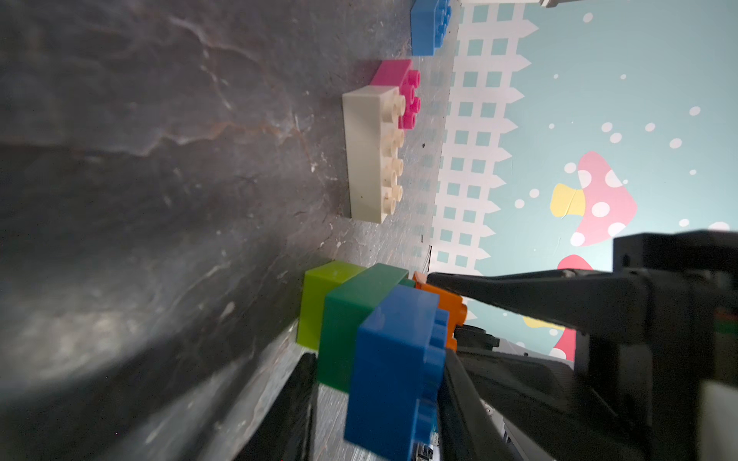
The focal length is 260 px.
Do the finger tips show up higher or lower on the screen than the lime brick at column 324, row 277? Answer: Lower
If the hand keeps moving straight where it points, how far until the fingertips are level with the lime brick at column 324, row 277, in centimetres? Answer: 2.8 cm
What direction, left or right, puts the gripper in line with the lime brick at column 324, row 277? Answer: Left
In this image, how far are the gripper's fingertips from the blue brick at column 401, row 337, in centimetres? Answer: 2.2 cm
